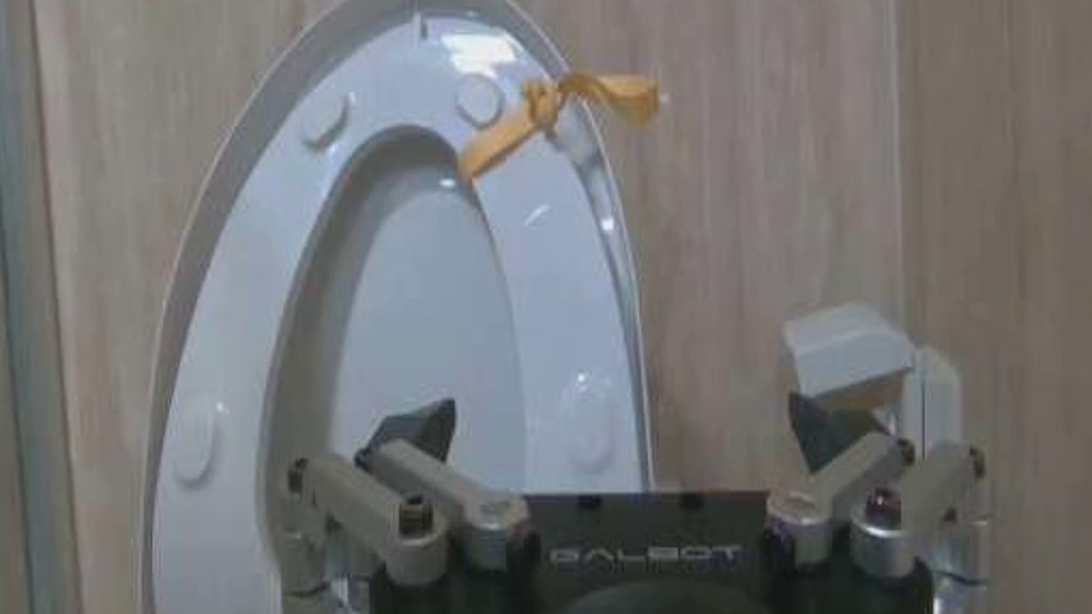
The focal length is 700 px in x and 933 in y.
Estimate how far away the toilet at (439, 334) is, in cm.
52.2
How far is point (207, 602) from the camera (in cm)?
50.0
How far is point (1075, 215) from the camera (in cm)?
45.9
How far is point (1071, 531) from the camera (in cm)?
47.0
